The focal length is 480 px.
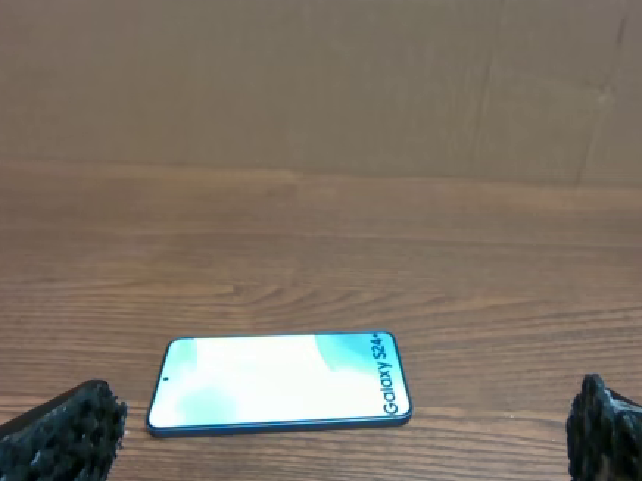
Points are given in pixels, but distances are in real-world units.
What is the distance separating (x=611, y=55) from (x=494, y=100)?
14.2 centimetres

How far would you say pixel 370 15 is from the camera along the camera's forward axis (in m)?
0.526

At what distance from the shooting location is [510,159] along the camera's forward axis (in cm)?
59.8

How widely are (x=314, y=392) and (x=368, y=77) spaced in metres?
0.391

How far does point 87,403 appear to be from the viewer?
88 mm

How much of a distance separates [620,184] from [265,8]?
1.629ft

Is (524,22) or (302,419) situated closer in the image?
(302,419)

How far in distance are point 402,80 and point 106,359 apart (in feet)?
1.398

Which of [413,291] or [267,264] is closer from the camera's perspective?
[413,291]

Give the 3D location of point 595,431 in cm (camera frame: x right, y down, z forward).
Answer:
(5.2, 3.6, 8.7)

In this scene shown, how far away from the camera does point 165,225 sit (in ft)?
1.621

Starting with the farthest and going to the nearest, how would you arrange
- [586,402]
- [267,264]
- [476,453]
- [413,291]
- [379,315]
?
[267,264], [413,291], [379,315], [476,453], [586,402]

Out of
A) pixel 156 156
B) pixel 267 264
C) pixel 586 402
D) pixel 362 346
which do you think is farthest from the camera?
pixel 156 156

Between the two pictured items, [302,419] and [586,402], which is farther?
[302,419]

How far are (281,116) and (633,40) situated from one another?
41.9 centimetres

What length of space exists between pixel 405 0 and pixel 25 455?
55.1 centimetres

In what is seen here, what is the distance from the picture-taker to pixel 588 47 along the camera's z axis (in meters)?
0.529

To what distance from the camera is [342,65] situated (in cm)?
55.4

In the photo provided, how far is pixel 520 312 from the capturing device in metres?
0.379

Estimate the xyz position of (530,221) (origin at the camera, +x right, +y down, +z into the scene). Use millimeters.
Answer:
(231, -21, 511)

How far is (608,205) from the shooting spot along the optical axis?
55.1cm

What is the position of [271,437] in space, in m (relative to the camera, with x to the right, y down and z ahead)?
(-0.028, 0.115, 0.281)

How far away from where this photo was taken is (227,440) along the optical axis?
0.916 ft
